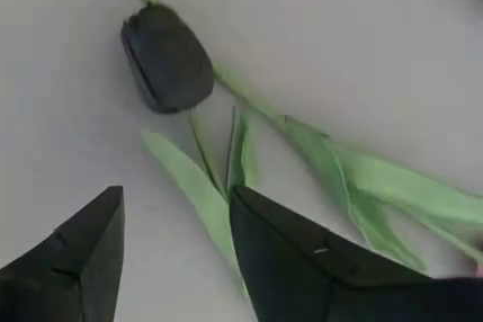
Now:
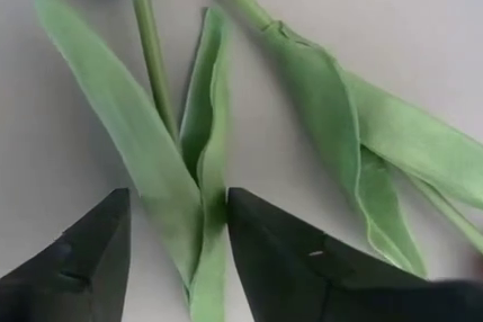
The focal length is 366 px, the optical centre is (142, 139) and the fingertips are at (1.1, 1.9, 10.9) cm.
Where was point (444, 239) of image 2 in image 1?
[436, 246]
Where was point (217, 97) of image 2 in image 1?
[246, 162]
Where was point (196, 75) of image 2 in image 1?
[236, 153]
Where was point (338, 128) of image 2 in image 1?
[331, 175]
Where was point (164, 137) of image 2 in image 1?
[222, 197]
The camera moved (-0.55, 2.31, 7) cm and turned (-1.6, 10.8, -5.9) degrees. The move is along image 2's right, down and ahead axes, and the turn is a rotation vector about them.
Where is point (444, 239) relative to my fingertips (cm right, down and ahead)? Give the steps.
Same point in image 1: (436, 246)
Lens distortion: small
Without the rotation = (436, 246) rotated by (1.6, -10.8, 5.9) degrees = (325, 246)
Shift in x = 325 - 444 = -119 px
Pixels from centre = 325 - 142 = 183 px
Depth = (focal length * move right - pixels from centre * move ahead) / shift = (366 * (-0.55) - 183 * 7) / (-119) = (-201.3 - 1281) / (-119) = -1482.3 / (-119) = 12.5 cm
Right of the camera ≈ 10.5 cm
Down from the camera ≈ 3.4 cm
From the fingertips = (right, down, depth) - fingertips = (10.5, 3.4, 12.5) - (1.1, 1.9, 10.9) = (9.4, 1.5, 1.6) cm
Between the fingers? no
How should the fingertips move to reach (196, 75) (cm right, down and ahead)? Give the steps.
Same point in image 1: (236, 153)
Lens distortion: small
Without the rotation = (236, 153) rotated by (1.6, -10.8, 5.9) degrees = (164, 148)
Shift in y = 148 - 75 = 73 px
Pixels from centre = 148 - 139 = 9 px
Depth = (focal length * move down - pixels from centre * move ahead) / shift = (366 * 2.31 - 9 * 7) / 73 = (845.46 - 63) / 73 = 782.46 / 73 = 10.7 cm
Right of the camera = (x - centre x) * depth / focal length = (196 - 142) * 10.7 / 366 = 1.6 cm
Down from the camera = (y - centre y) * depth / focal length = (75 - 139) * 10.7 / 366 = -1.9 cm
From the fingertips = (right, down, depth) - fingertips = (1.6, -1.9, 10.7) - (1.1, 1.9, 10.9) = (0.5, -3.8, -0.2) cm
Between the fingers? no
